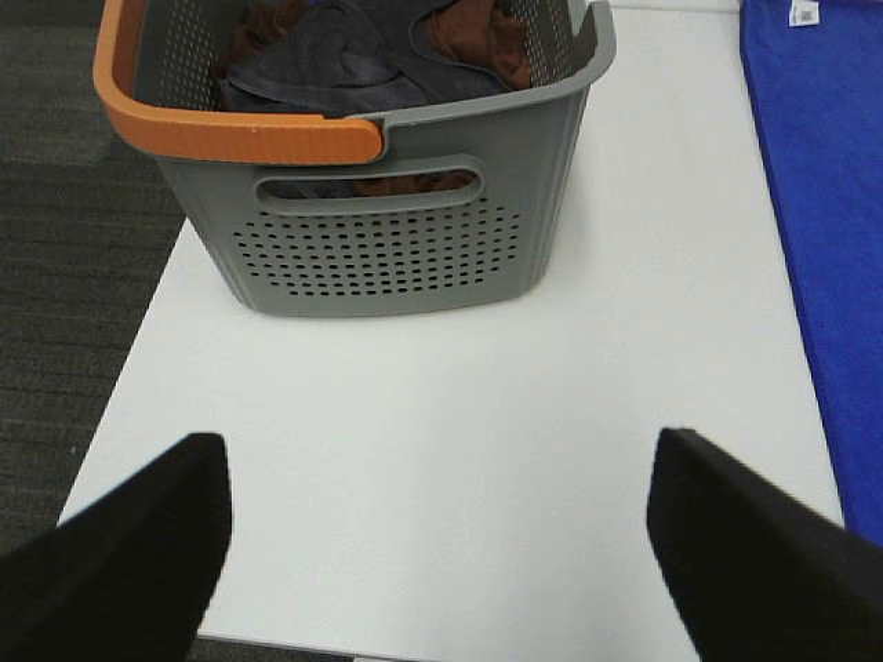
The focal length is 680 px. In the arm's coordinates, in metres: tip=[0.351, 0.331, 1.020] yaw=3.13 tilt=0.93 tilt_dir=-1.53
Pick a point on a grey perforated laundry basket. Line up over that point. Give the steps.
Grey perforated laundry basket: pixel (464, 247)
Going straight down, the gripper lands at: (461, 652)
Gap right in the image ≈ 0.006 m
Gap up in the image ≈ 0.213 m
Image right, in the arm's axes = (cos(yaw), sin(yaw)) = (cos(3.13), sin(3.13)) = (-1.000, 0.012)
Image up, in the arm's axes = (-sin(yaw), cos(yaw)) = (-0.012, -1.000)
Move = gap right × image right + gap up × image up = 0.006 × (-1.000, 0.012) + 0.213 × (-0.012, -1.000) = (-0.009, -0.213) m
Target = tip + move = (0.351, 0.331) + (-0.009, -0.213) = (0.342, 0.118) m
Length of the move = √((-0.009)² + (-0.213)²) = 0.213 m
Lined up to begin with (within 0.02 m)? 0.213 ≥ 0.02, so no
